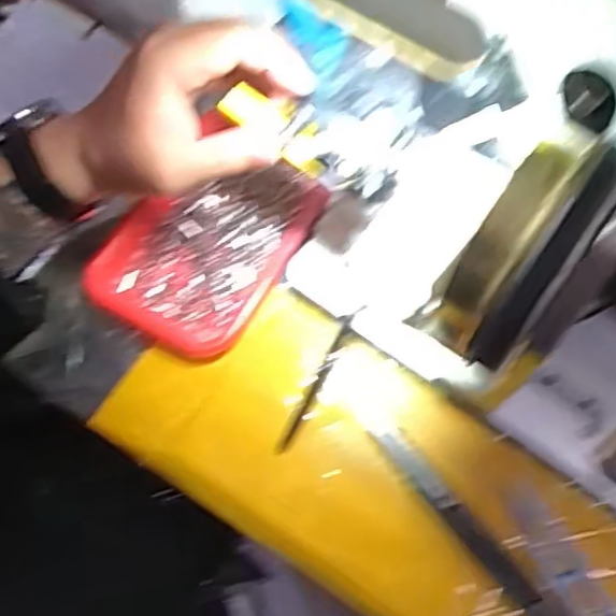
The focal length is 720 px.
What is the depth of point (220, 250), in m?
0.467
